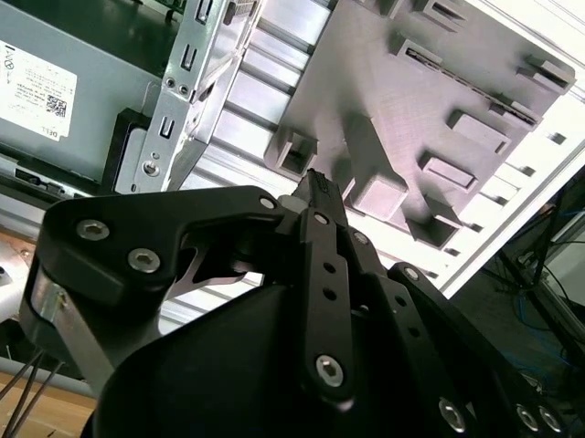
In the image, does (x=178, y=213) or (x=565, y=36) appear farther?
(x=565, y=36)

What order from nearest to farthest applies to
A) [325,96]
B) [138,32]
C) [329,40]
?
[138,32] < [329,40] < [325,96]

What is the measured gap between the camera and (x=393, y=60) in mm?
315

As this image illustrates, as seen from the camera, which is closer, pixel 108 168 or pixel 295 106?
pixel 108 168

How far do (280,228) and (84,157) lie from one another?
0.504ft

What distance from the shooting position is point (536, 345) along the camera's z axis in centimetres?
168.0

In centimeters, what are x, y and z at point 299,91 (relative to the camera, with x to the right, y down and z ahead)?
(0.7, -11.5, 33.4)

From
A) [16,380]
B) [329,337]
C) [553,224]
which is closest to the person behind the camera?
[329,337]

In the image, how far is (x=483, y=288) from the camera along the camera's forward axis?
1.498 meters

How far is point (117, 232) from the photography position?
8.0cm

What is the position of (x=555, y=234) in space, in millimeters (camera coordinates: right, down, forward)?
(841, 60, 1141)

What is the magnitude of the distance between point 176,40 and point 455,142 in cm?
28.3

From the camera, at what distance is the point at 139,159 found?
0.196 m

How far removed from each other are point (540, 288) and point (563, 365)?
0.923 meters

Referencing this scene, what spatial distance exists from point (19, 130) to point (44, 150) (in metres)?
0.016

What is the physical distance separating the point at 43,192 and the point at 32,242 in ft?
0.935

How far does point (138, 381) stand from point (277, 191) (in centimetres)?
34.3

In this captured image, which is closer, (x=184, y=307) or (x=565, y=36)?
(x=565, y=36)

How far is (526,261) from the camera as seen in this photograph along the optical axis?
4.513ft

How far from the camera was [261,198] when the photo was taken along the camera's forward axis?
0.122 m

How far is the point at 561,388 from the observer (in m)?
1.869

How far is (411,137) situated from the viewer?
13.80 inches

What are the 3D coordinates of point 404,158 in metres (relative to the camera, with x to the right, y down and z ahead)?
(0.113, -0.058, 0.362)
